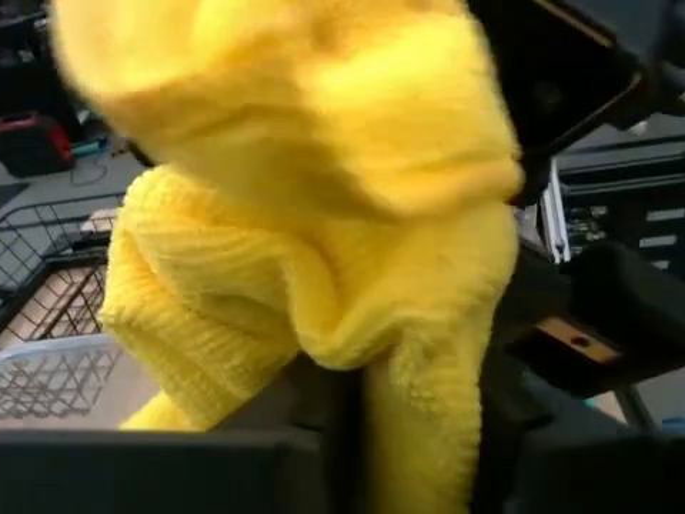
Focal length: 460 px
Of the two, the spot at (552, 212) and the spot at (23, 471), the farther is the spot at (552, 212).
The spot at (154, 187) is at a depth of 8.4 centimeters.
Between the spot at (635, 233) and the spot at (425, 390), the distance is 66.3 centimeters.
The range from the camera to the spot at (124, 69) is 6.8 centimeters.
